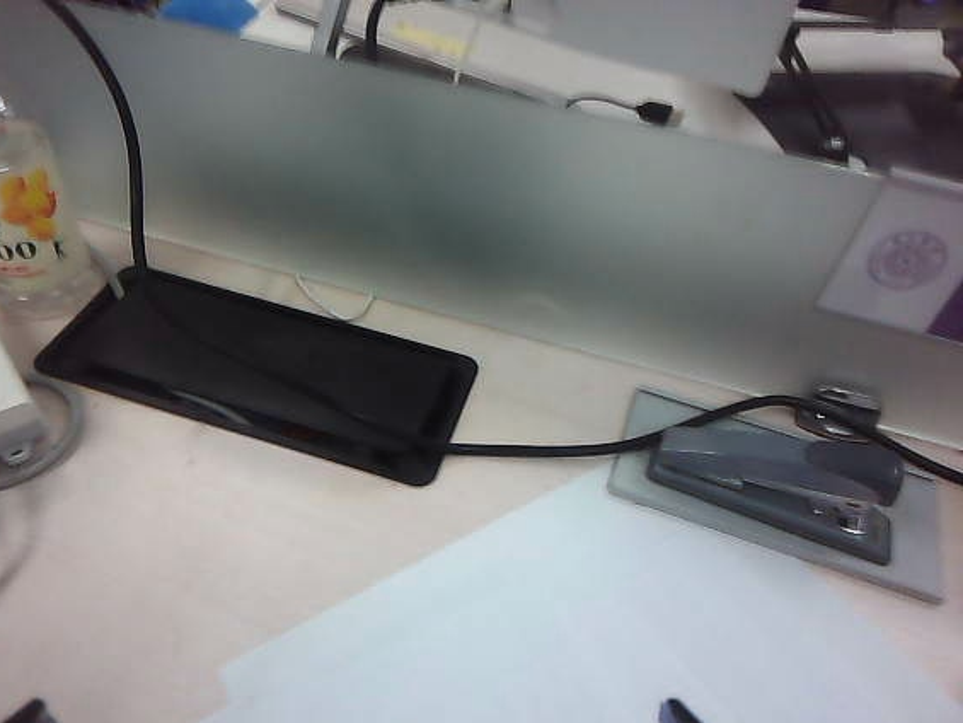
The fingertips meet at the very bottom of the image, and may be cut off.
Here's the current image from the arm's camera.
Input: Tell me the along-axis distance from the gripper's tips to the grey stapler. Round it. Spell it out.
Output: Twenty-seven centimetres
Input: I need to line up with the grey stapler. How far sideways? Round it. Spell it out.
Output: Twenty-one centimetres to the right
